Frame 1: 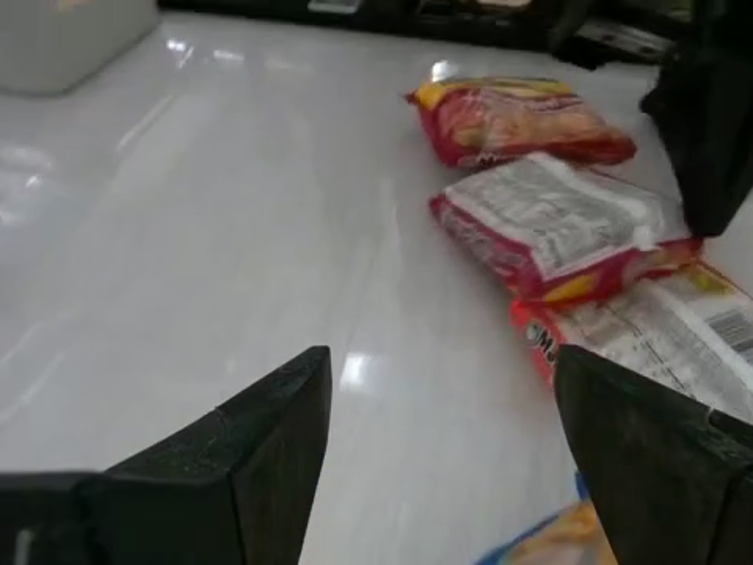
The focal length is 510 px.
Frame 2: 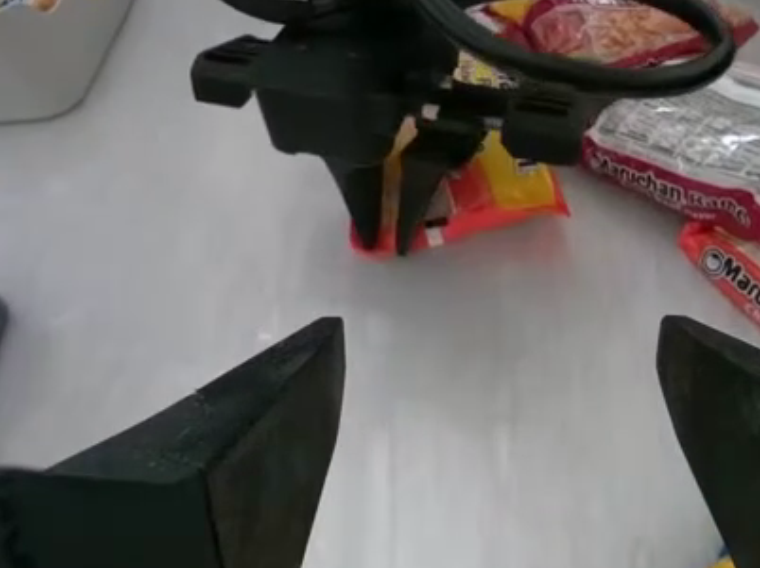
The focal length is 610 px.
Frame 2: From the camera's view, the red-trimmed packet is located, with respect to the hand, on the right.
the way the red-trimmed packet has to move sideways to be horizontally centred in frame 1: left.
